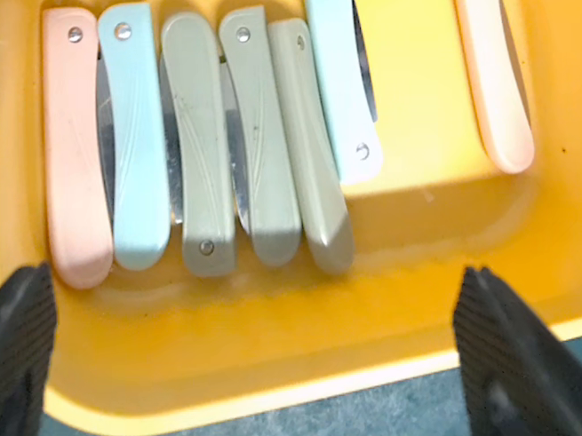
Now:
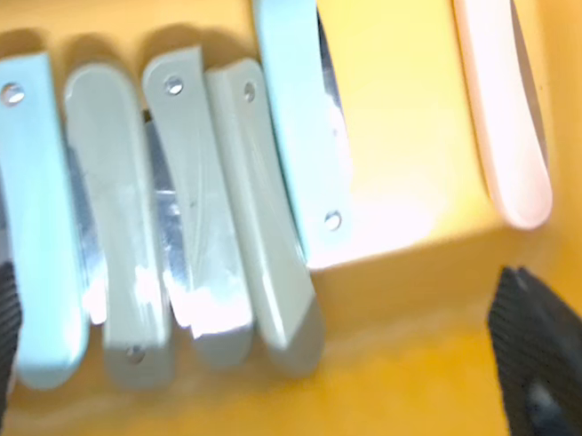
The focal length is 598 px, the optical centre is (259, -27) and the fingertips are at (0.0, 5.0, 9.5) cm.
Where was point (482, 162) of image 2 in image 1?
[478, 118]
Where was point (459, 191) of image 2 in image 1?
[461, 141]
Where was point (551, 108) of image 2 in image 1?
[531, 79]
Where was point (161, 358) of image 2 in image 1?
[227, 252]
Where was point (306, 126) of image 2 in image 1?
[342, 73]
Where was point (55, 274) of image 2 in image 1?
[147, 177]
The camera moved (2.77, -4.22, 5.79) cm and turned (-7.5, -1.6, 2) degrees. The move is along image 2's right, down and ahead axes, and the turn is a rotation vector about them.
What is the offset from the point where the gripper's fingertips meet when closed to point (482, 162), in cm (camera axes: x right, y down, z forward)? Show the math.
Match in image 1: (478, 118)
Lens distortion: small
Without the rotation = (478, 118) rotated by (7.5, 1.6, -2) degrees = (496, 30)
Parallax in y = 30 - 162 = -132 px
Pixels from centre = 30 - (-27) = 57 px
Depth = (focal length * move down - pixels from centre * move ahead) / parallax = (598 * (-4.22) - 57 * 5.79) / (-132) = (-2523.56 - 330.03) / (-132) = -2853.59 / (-132) = 21.6 cm
Right of the camera ~ 8.0 cm
Down from the camera ~ 6.4 cm
Offset = (right, down, depth) - fingertips = (8.0, 6.4, 21.6) - (0.0, 5.0, 9.5) = (8.0, 1.4, 12.1) cm
If I closed now, would that point be between the fingertips? no
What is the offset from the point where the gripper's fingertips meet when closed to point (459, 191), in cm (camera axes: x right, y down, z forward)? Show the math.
Match in image 1: (461, 141)
Lens distortion: small
Without the rotation = (461, 141) rotated by (7.5, 1.6, -2) degrees = (478, 53)
Parallax in y = 53 - 191 = -138 px
Pixels from centre = 53 - (-27) = 80 px
Depth = (focal length * move down - pixels from centre * move ahead) / parallax = (598 * (-4.22) - 80 * 5.79) / (-138) = (-2523.56 - 463.2) / (-138) = -2986.76 / (-138) = 21.6 cm
Right of the camera ~ 7.2 cm
Down from the camera ~ 7.4 cm
Offset = (right, down, depth) - fingertips = (7.2, 7.4, 21.6) - (0.0, 5.0, 9.5) = (7.2, 2.4, 12.1) cm
If I closed now, would that point be between the fingertips? no
